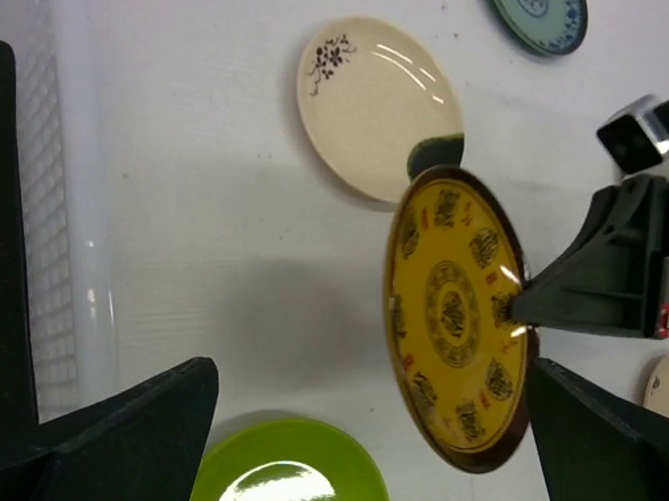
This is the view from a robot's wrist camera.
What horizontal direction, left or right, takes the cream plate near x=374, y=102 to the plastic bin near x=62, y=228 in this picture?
left
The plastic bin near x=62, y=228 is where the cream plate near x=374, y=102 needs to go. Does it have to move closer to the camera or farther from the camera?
closer
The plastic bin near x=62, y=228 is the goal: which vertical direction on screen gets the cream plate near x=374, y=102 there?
down
